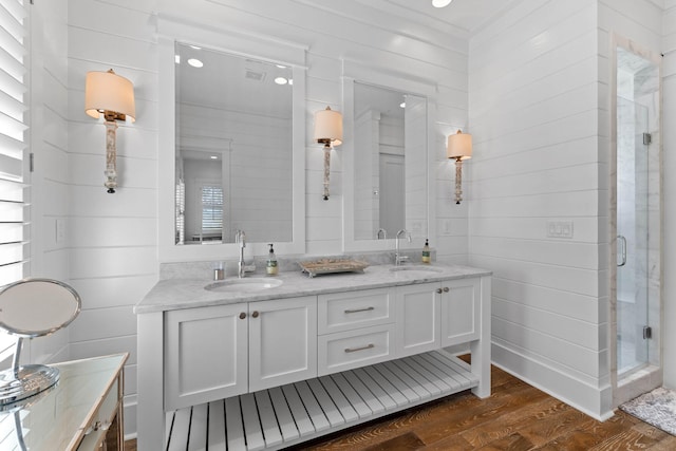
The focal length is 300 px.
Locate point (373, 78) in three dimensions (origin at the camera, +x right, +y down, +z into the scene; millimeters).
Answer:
(280, -1162, 2363)

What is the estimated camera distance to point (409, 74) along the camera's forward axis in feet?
8.19

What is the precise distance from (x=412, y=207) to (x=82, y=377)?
2.24m

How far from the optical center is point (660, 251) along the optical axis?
6.86 feet

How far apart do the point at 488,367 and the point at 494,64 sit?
2.41m

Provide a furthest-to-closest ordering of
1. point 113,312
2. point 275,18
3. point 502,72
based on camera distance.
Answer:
point 502,72 → point 275,18 → point 113,312

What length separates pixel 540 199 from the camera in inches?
85.8

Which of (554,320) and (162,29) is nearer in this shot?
(162,29)

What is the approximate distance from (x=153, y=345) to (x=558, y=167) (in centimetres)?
260

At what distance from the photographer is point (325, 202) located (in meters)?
2.23

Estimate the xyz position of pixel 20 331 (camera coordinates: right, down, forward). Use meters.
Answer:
(-0.89, 0.29, 0.83)

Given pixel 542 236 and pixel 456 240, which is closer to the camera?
pixel 542 236

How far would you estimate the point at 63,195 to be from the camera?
1.58 meters

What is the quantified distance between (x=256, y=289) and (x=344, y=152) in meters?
1.18

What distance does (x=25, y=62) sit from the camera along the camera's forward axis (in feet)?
4.01

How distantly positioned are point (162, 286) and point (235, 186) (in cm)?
74

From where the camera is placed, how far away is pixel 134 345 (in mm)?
1762

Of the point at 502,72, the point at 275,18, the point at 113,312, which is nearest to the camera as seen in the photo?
the point at 113,312

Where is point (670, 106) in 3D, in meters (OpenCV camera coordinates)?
(2.31, -0.83, 2.08)

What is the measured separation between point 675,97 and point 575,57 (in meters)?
0.80

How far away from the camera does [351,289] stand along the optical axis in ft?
5.42

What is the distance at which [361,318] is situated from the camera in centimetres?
170
